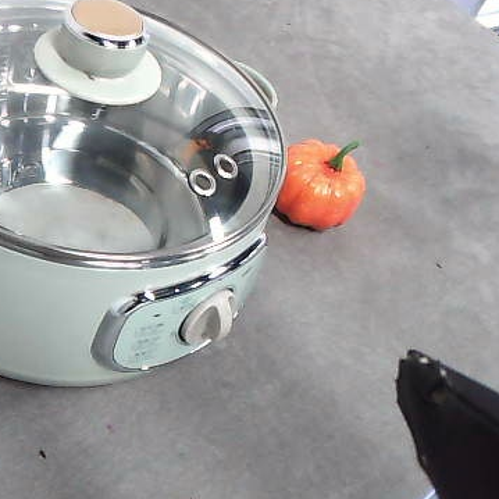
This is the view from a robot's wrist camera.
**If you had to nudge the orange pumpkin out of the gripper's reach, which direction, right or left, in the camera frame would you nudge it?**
right

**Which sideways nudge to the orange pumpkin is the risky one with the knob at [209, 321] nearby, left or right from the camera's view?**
left

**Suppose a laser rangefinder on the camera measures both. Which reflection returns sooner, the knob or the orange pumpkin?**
the knob

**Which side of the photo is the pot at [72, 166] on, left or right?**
left

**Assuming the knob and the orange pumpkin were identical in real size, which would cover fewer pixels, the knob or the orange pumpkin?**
the orange pumpkin

